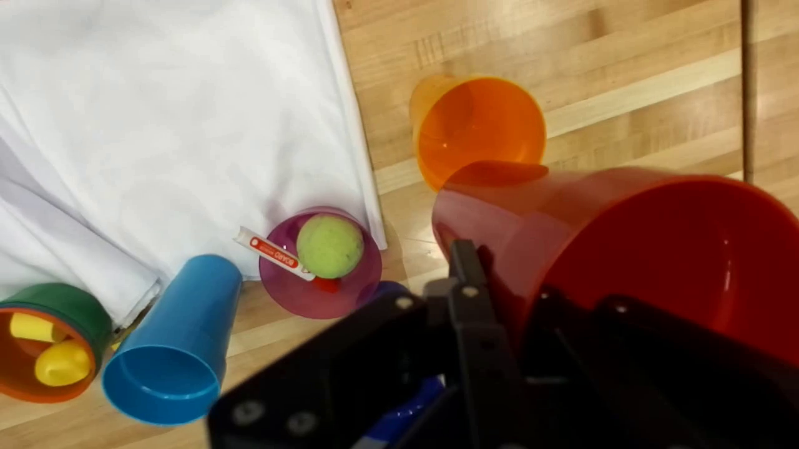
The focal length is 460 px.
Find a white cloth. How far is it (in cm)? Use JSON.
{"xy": [178, 105], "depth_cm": 41.7}
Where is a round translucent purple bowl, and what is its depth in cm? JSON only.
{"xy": [312, 303], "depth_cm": 48.2}
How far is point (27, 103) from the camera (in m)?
0.402
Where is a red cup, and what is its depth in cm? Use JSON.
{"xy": [681, 241], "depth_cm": 17.5}
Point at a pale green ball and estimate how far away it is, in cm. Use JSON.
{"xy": [331, 237], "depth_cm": 42.3}
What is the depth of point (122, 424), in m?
0.557
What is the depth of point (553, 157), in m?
0.475
